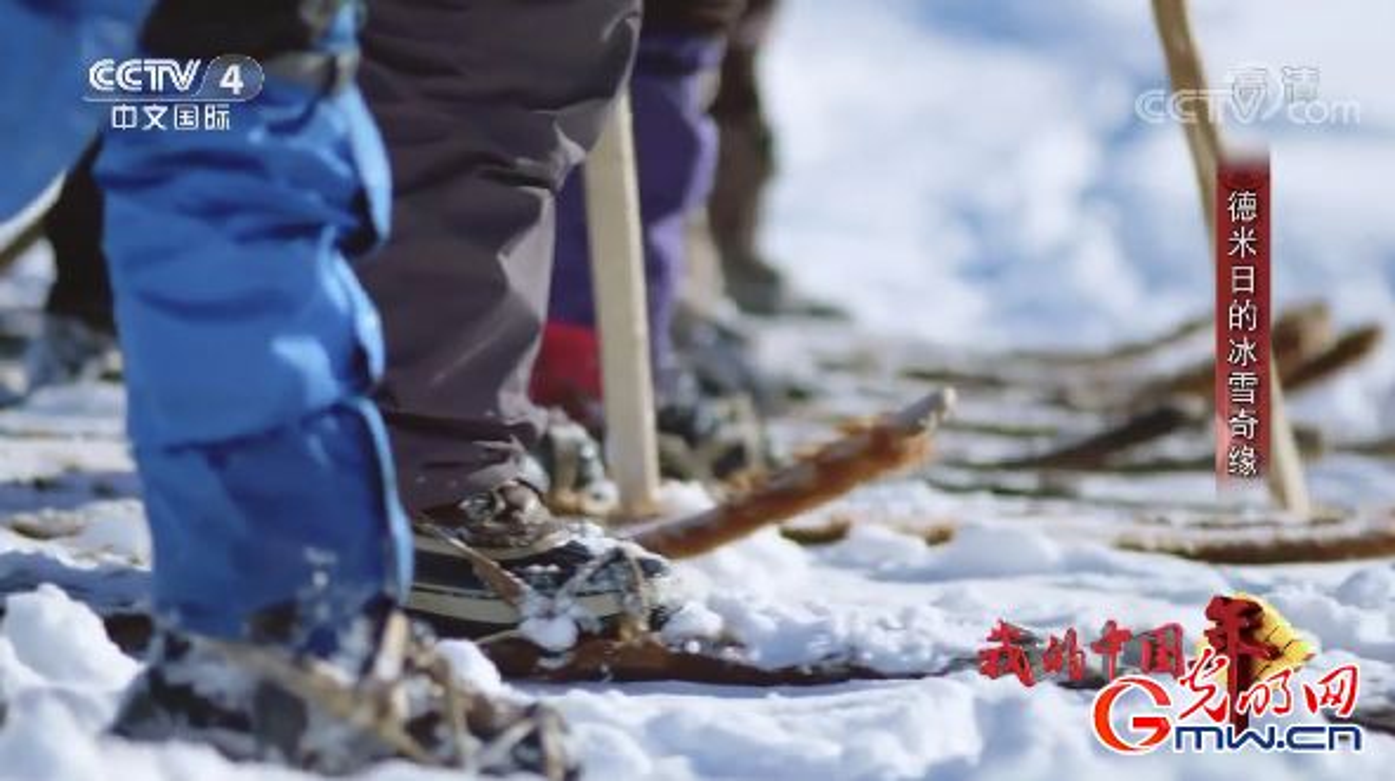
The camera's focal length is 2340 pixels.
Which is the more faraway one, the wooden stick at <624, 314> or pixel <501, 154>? The wooden stick at <624, 314>, I'd say.
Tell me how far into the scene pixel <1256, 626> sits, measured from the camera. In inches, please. The camera is 60.7 in from pixel <1256, 626>.
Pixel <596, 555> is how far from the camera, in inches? Looks like 63.1 in.
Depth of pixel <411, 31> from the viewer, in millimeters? Close to 1594 mm.
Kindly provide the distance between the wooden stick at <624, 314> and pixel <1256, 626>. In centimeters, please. approx 64.3 cm
